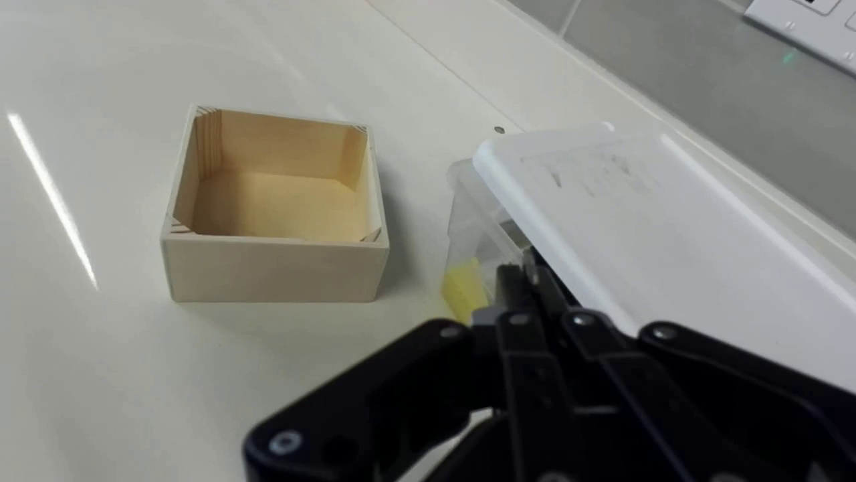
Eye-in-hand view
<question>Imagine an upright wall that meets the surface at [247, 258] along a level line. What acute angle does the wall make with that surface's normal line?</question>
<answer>89°.</answer>
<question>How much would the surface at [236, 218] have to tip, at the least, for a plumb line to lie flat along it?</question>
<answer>88°.</answer>
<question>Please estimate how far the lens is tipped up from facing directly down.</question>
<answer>45°.</answer>
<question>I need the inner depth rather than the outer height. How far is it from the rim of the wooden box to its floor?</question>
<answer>2.3 inches.</answer>
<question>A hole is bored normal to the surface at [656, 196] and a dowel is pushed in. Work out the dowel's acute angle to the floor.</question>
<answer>89°.</answer>
